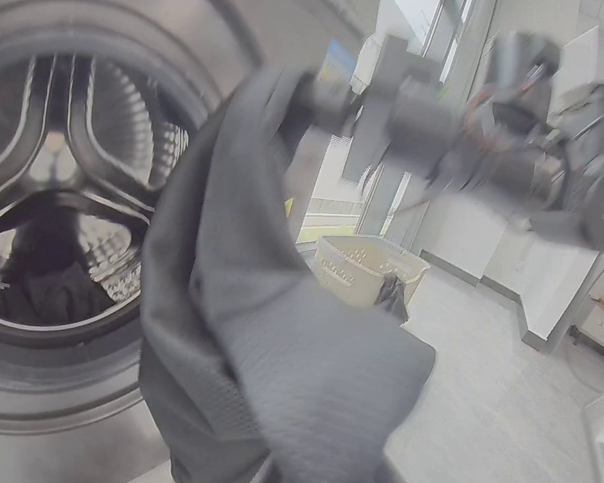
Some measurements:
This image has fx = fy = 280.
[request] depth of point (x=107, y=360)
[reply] Approximately 0.8 feet
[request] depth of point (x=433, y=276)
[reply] Approximately 7.0 feet
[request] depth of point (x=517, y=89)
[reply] Approximately 0.4 feet
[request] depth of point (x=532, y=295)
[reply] Approximately 5.5 feet
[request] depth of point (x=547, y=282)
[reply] Approximately 4.8 feet
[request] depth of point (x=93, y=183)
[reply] Approximately 1.3 feet
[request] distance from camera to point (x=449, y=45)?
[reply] Approximately 5.6 feet
